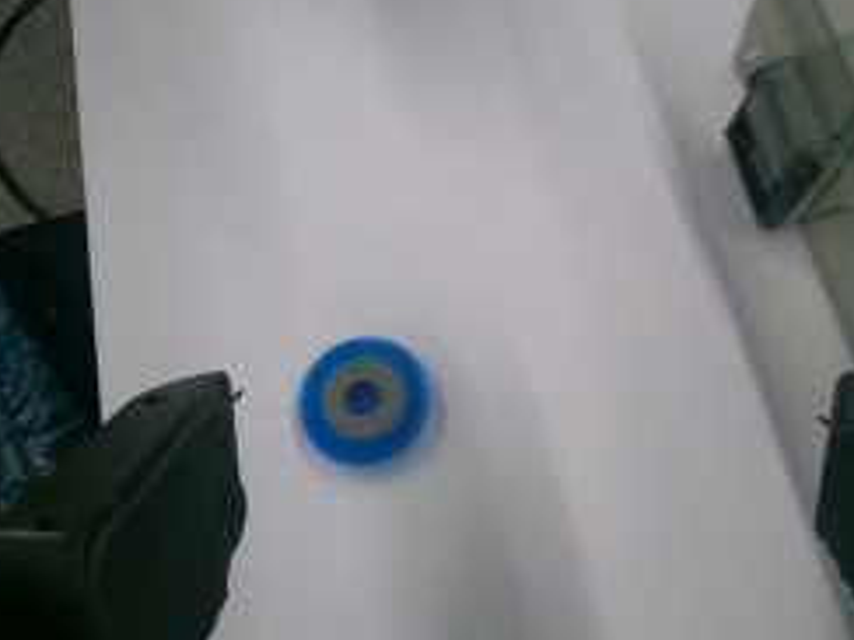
How wide does the blue disc measure, in cm? No need to be exact. Just the number.
Answer:
3
